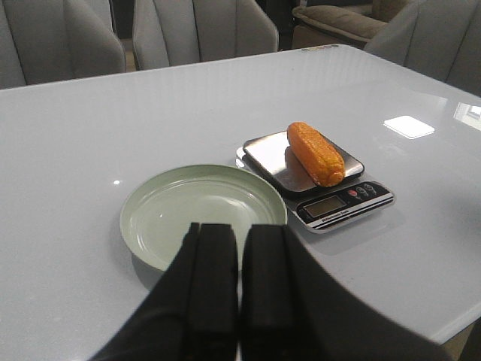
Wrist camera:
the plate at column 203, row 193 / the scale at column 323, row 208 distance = 161 millimeters
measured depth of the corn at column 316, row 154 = 476 millimeters
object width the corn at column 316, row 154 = 44 millimeters
